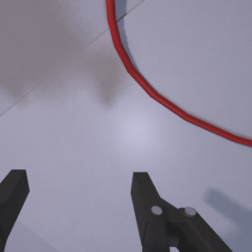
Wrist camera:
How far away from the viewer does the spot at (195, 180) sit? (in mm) 212
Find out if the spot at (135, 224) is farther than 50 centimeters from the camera No.
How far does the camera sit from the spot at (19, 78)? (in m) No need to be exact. 0.14
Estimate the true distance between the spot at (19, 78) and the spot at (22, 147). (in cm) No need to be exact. 7
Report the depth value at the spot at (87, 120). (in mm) 165
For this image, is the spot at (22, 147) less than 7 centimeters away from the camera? No.
